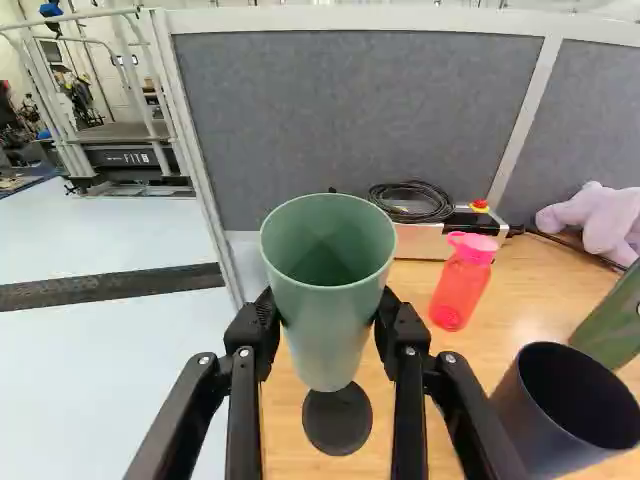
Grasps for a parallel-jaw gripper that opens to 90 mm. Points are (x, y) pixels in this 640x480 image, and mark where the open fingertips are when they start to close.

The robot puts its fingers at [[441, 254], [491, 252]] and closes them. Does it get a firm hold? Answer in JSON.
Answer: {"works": true}

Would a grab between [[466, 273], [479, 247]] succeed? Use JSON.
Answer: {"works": true}

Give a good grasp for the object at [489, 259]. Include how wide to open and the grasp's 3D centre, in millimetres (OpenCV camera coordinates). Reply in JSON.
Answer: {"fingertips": [[440, 255], [504, 264]], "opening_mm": 90, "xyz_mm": [214, 14, 355]}

